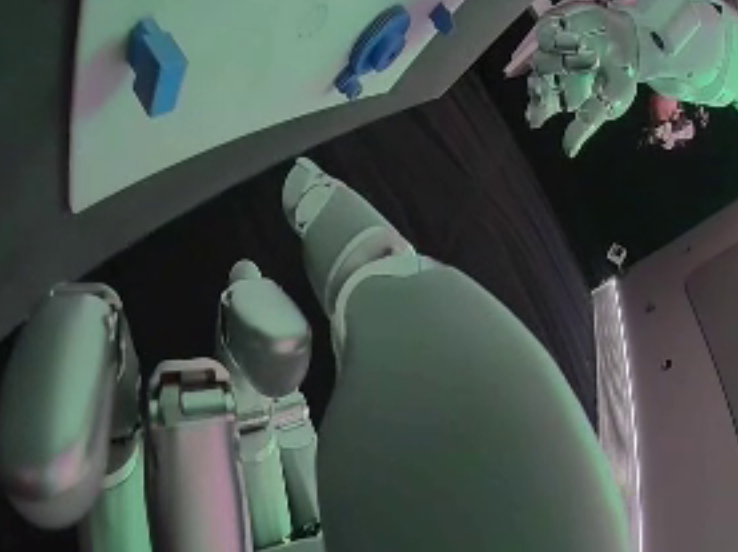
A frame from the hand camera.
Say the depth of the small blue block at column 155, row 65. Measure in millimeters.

Approximately 102 mm

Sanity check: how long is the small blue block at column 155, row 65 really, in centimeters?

Approximately 3.1 cm

